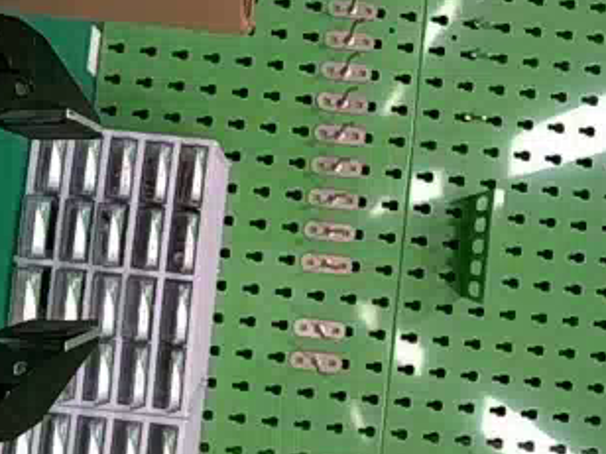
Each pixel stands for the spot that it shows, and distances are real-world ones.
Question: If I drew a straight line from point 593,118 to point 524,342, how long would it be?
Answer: 0.407 m

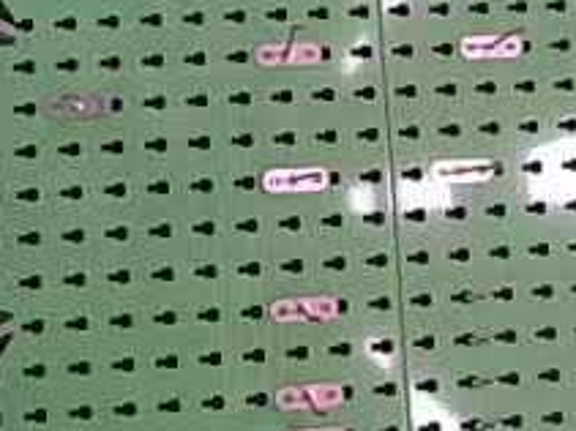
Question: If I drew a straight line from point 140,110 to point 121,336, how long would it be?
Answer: 0.289 m

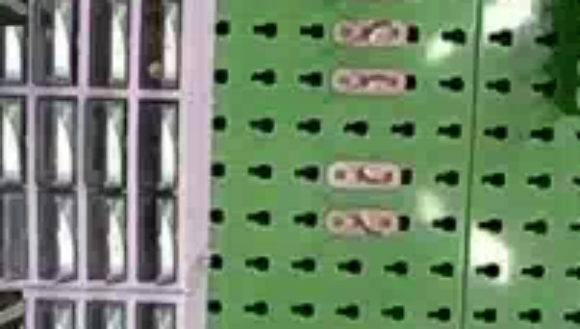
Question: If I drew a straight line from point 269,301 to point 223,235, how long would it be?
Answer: 0.097 m

